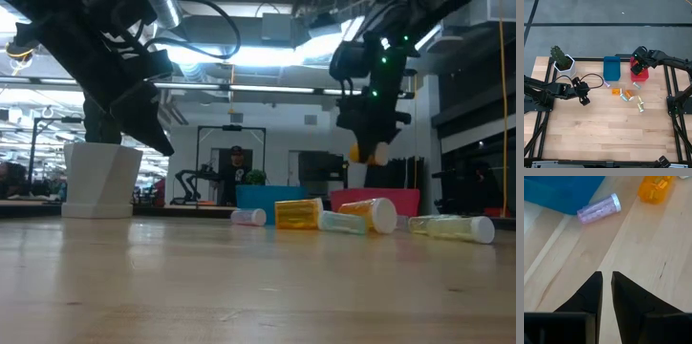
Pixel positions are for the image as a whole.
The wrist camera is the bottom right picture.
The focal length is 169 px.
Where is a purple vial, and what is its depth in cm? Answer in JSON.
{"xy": [599, 207], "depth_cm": 24.4}
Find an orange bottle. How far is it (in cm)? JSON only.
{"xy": [660, 181], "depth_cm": 23.4}
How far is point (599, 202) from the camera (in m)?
0.244
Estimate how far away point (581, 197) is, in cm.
24.6
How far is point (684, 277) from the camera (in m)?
0.195
